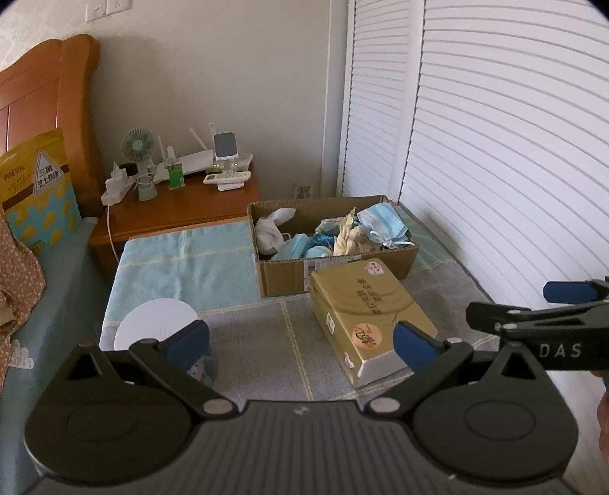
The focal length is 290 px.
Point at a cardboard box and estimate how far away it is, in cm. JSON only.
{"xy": [358, 301], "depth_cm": 29.7}
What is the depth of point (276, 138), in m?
0.96
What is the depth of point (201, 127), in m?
0.86
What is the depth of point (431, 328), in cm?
27.0
